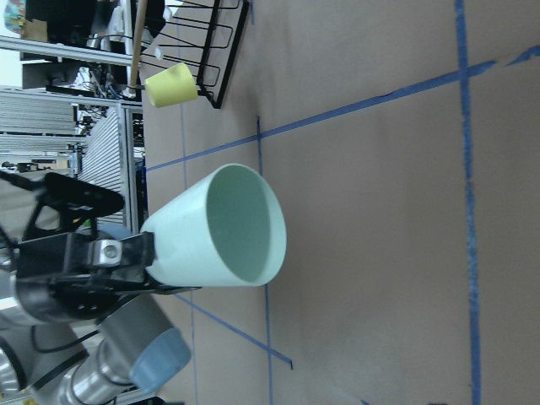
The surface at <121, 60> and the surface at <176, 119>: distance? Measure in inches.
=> roughly 16.2 inches
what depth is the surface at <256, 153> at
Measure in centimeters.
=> Looks like 73.7 centimeters.
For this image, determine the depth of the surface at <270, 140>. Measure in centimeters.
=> Looks like 69.1 centimeters.
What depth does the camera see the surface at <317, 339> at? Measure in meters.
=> Approximately 0.600 meters.
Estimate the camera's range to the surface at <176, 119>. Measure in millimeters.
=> Looks like 1109 millimeters.
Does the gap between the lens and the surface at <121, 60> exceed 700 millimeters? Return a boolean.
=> true
